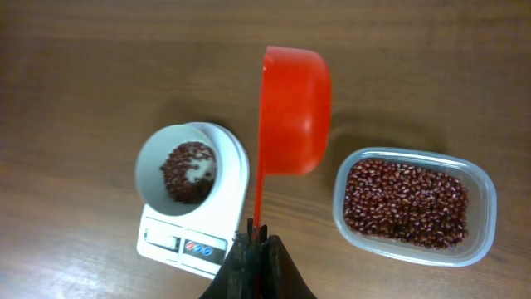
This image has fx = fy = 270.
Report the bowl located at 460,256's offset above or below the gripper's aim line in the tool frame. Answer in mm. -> That's 148 mm down, gripper frame.
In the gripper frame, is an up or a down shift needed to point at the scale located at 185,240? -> It's down in the gripper's frame.
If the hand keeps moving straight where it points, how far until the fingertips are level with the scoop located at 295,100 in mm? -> About 24 mm along the axis.
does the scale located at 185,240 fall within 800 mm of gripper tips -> yep
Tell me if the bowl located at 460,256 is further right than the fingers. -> yep
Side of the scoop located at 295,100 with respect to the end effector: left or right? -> The answer is right.
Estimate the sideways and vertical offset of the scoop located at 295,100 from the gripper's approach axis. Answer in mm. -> Move 12 mm right and 47 mm up.
